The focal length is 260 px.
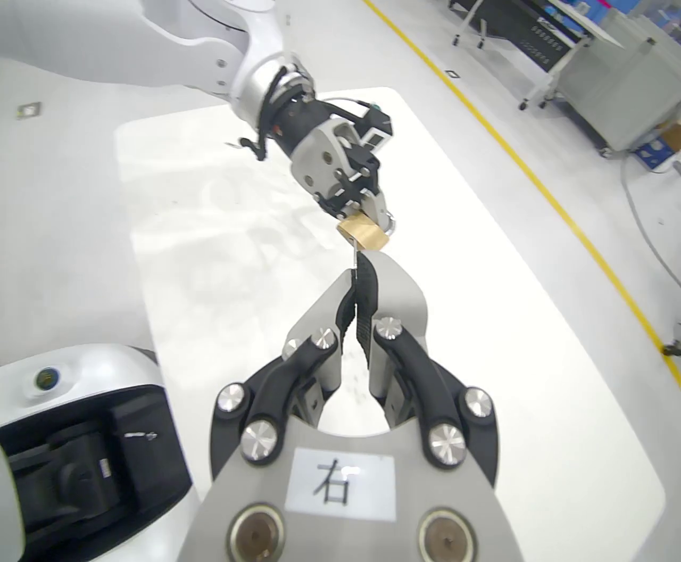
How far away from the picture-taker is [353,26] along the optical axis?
87.30 inches

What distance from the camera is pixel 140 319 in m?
1.004

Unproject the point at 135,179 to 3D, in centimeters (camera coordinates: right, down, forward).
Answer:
(-34.4, -14.6, 39.8)

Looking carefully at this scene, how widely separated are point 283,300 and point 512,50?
13.214 ft

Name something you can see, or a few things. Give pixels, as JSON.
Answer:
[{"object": "key", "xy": [359, 244]}, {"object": "white sticker", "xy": [341, 482]}]

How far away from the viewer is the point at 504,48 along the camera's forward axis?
2696mm

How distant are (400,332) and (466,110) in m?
2.474

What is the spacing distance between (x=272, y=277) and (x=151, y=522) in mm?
617

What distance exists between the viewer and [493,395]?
354mm

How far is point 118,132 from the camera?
43.3cm

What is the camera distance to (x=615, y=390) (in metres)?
1.182

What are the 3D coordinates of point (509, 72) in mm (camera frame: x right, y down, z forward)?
(1691, -1987, 2433)

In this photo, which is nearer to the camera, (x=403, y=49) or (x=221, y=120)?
(x=221, y=120)

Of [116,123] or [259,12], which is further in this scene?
[116,123]

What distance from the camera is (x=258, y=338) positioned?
13.04 inches

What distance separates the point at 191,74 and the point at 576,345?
2.104 feet

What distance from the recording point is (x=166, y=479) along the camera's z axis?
1.781 feet
